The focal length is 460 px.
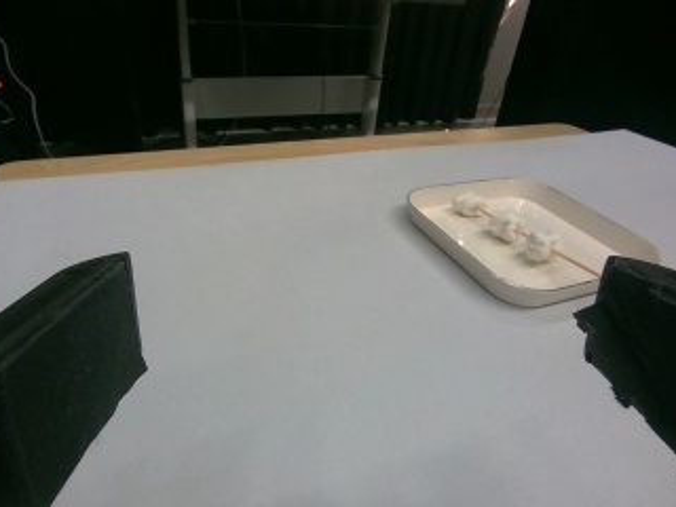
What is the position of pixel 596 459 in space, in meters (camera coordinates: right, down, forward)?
(0.117, 0.093, 0.211)

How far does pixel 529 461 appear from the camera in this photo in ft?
0.674

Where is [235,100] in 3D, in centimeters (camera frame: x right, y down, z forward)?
(-38.9, -57.8, 171.6)

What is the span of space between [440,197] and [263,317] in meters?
0.209

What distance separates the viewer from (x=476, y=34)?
233.8 centimetres

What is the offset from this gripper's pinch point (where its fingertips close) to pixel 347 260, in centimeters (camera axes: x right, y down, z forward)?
(0.1, -0.2, 21.1)

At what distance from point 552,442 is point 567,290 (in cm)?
11.2

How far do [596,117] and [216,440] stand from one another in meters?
1.295

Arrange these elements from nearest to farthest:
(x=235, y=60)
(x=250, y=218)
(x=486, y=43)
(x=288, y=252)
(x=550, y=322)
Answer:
1. (x=550, y=322)
2. (x=288, y=252)
3. (x=250, y=218)
4. (x=235, y=60)
5. (x=486, y=43)

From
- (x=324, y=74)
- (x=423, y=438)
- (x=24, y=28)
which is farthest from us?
(x=324, y=74)

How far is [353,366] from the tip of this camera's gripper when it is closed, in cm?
13.9

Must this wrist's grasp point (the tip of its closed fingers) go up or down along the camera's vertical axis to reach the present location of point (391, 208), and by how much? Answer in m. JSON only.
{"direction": "up", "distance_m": 0.047}

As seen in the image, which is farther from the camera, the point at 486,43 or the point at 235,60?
the point at 486,43

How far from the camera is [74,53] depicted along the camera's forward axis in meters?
1.476

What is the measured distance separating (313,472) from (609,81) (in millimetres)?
1282

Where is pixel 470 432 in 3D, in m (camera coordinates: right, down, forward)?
(0.061, 0.083, 0.215)

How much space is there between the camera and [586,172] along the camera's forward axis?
1.706ft

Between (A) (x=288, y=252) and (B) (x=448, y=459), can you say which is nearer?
(B) (x=448, y=459)

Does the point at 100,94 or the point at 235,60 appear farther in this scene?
the point at 235,60

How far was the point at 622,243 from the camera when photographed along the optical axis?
14.37 inches

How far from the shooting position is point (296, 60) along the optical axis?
5.927 ft

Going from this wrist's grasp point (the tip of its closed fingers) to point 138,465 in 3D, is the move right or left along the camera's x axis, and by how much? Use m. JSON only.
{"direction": "left", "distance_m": 0.087}

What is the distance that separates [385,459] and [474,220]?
244 millimetres

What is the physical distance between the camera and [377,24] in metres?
1.767

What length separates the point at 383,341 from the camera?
0.854 feet

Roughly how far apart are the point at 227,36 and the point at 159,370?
1.701m

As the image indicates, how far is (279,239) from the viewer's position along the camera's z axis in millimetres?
340
